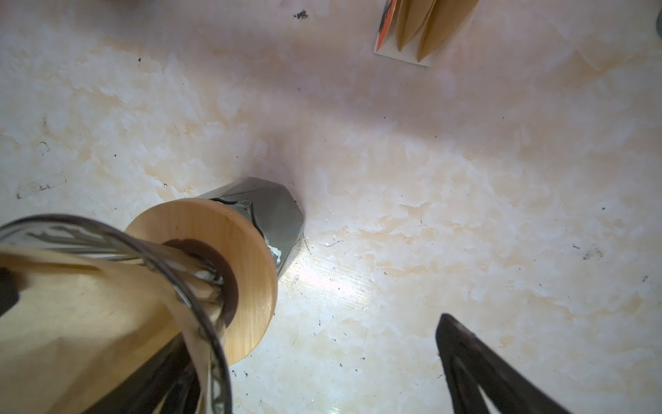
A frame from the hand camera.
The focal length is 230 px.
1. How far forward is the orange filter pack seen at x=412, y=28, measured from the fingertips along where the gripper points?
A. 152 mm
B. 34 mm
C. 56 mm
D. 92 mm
A
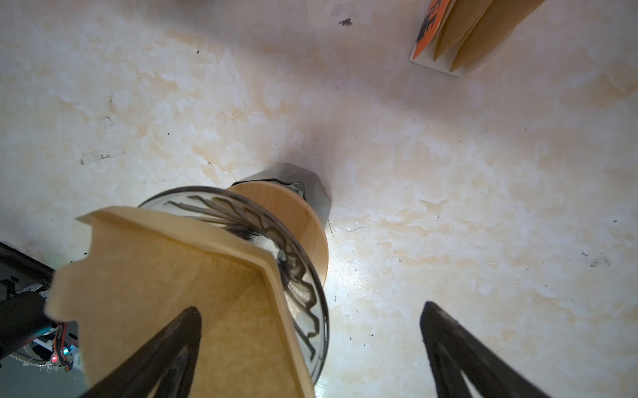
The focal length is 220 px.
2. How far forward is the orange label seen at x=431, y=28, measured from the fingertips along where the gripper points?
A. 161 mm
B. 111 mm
A
